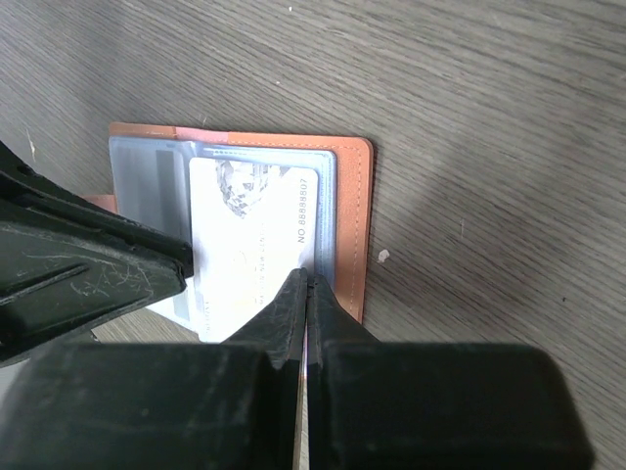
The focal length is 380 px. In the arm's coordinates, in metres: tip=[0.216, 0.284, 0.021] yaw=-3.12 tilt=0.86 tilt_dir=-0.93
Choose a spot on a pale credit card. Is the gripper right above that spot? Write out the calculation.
Pale credit card: pixel (252, 210)
Spot straight below the gripper: (318, 275)
Offset right in the picture ≈ -0.022 m
Offset up in the picture ≈ 0.026 m
Picture right, in the arm's axes = (cos(yaw), sin(yaw)) = (cos(-3.12), sin(-3.12)) = (-1.000, -0.022)
Picture up, in the arm's axes = (-sin(yaw), cos(yaw)) = (0.022, -1.000)
Move = offset right * picture right + offset up * picture up = -0.022 * (-1.000, -0.022) + 0.026 * (0.022, -1.000) = (0.023, -0.026) m
Target = tip + move = (0.216, 0.284) + (0.023, -0.026) = (0.239, 0.258) m
Length of the move = sqrt(0.023^2 + (-0.026)^2) = 0.035 m
Lined up (within 0.02 m)? 0.035 >= 0.02, so no
